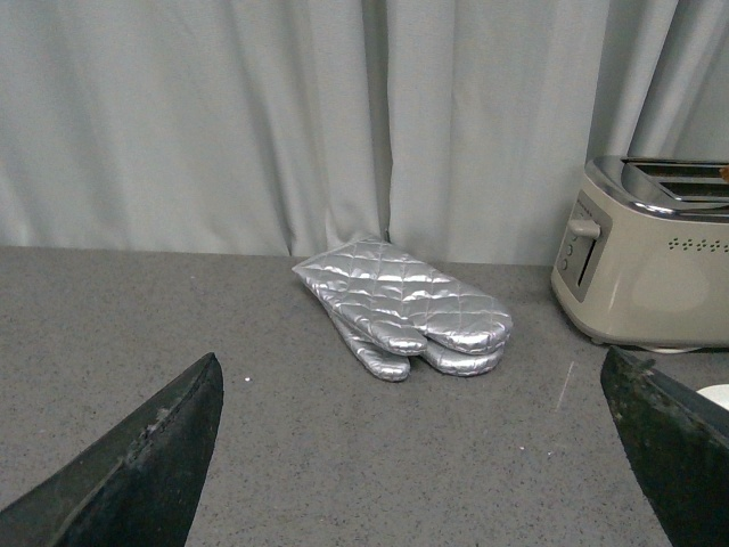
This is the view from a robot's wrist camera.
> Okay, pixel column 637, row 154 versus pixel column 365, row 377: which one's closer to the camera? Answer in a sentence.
Checking pixel column 637, row 154 against pixel column 365, row 377, the one with less depth is pixel column 365, row 377.
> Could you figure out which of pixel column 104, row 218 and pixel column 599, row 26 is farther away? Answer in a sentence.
From the camera's viewpoint, the farther of pixel column 104, row 218 and pixel column 599, row 26 is pixel column 104, row 218.
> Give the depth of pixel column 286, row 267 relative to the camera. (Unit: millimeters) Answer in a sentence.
Measured from the camera, pixel column 286, row 267 is 674 mm away.
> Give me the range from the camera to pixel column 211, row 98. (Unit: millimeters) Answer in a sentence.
The distance from the camera to pixel column 211, row 98 comes out to 572 mm.
